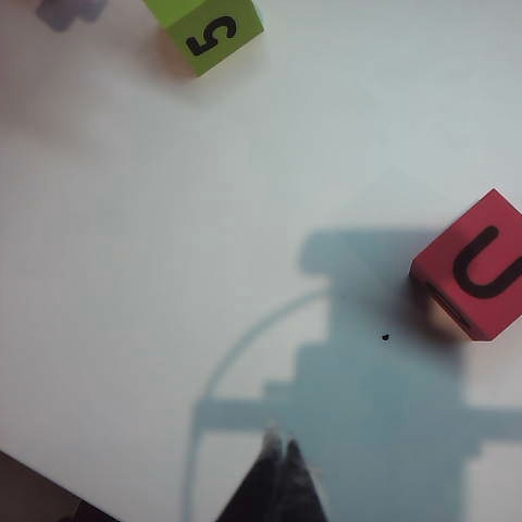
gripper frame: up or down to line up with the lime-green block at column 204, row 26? up
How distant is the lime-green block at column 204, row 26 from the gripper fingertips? 10.2 in
